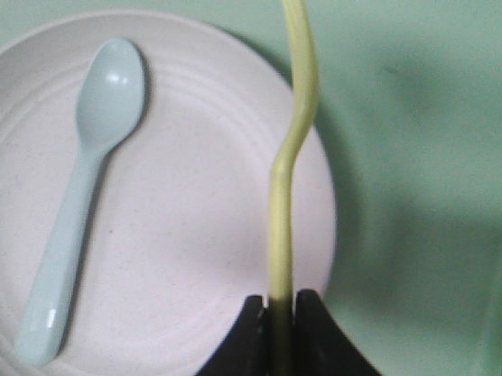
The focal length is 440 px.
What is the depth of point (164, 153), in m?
0.223
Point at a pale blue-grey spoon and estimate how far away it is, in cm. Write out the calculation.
Pixel: (112, 96)
Edges: (24, 361), (131, 43)
Size in the image = sqrt((131 - 24)^2 + (361 - 43)^2) = 336 px
Real size: about 16.0 cm
Distance = focal length * real size / size in the image = 440 * 16.0 / 336 = 21.0 cm
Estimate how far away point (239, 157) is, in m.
0.221
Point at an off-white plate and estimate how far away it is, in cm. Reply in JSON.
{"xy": [176, 256], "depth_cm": 22.0}
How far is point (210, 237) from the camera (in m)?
0.219
